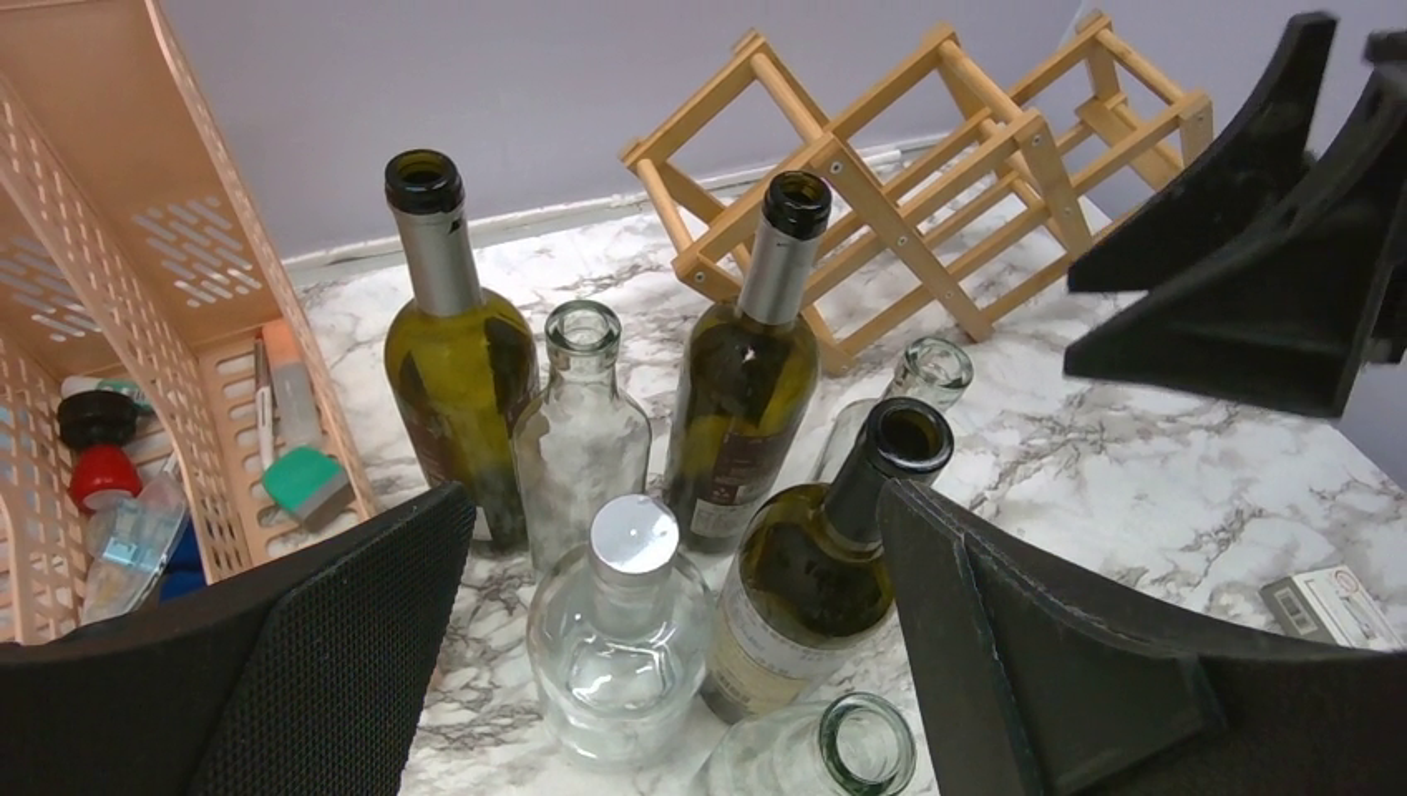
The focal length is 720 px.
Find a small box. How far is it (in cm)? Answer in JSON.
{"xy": [1326, 612], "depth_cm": 51.2}
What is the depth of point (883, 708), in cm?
21.1
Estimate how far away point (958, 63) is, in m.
0.504
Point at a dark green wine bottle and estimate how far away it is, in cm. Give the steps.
Location: (749, 365)
Edges: (689, 337), (814, 387)
Size in pixels = √((814 − 689)² + (387 − 337)²) = 135 px
Physical size ≈ 7.0 cm
Depth = focal length × physical size ÷ size in pixels = 720 × 7.0 ÷ 135 = 37.3 cm
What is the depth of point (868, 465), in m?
0.233
